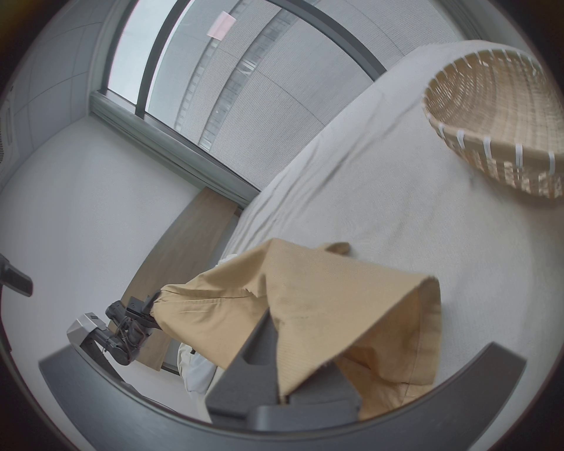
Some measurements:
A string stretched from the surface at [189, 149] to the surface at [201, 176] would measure 28.0 centimeters.
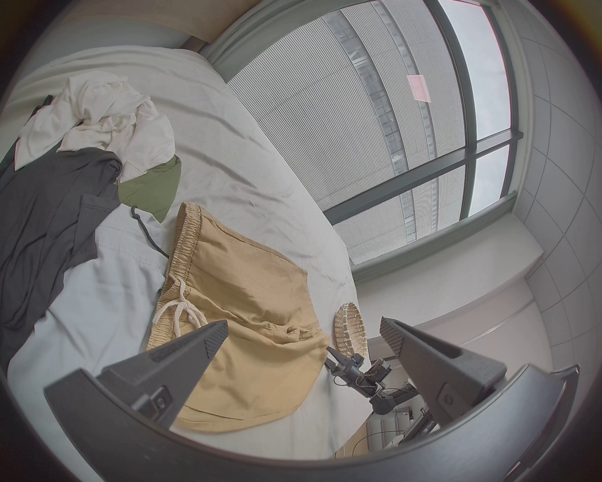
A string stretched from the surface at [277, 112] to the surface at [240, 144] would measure 63.8 centimeters.
